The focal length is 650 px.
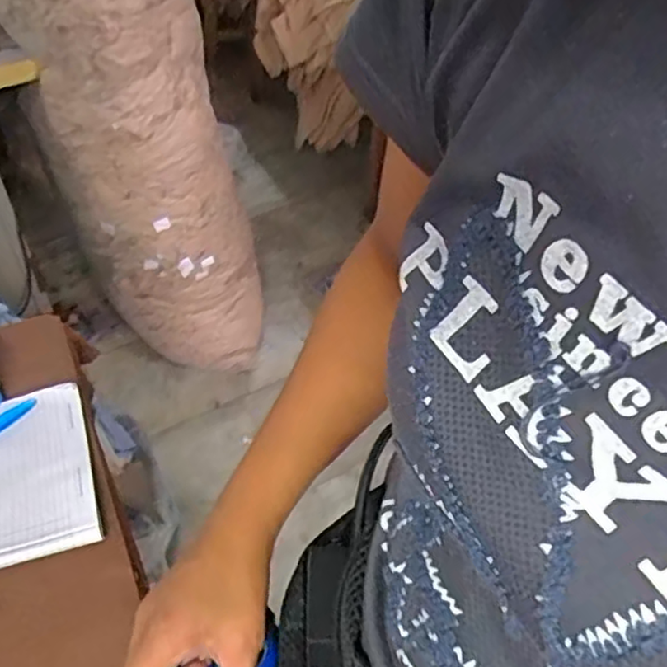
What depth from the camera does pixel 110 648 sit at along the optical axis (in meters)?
0.420

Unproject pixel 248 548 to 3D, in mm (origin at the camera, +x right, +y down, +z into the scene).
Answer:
(-50, 127, 372)

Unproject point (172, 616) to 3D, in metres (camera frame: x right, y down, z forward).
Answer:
(-0.088, 0.154, 0.338)

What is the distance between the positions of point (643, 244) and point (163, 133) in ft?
3.920

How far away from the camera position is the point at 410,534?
0.947ft

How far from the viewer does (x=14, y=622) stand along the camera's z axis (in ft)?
1.360

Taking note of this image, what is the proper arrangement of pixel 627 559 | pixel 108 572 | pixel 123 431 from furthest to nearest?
pixel 123 431, pixel 108 572, pixel 627 559

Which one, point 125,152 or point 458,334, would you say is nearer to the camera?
point 458,334

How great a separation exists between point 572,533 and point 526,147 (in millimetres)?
109

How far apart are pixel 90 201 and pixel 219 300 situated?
37.4 cm

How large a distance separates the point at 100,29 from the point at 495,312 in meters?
1.065

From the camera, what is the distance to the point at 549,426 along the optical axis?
0.188m

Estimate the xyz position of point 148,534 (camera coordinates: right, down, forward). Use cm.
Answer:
(-31.3, 34.0, 105.7)

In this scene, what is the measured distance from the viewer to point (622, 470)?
0.571 ft

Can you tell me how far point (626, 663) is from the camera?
0.558 feet

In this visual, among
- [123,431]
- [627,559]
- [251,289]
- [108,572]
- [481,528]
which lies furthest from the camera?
[251,289]

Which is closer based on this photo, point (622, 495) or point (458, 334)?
point (622, 495)

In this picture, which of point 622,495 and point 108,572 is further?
point 108,572

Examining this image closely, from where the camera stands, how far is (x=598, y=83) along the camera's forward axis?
0.177 metres

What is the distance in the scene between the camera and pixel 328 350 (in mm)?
417

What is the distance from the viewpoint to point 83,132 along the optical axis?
117.9 centimetres

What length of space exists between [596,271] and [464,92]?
0.273 feet

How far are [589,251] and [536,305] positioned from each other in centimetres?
2.1
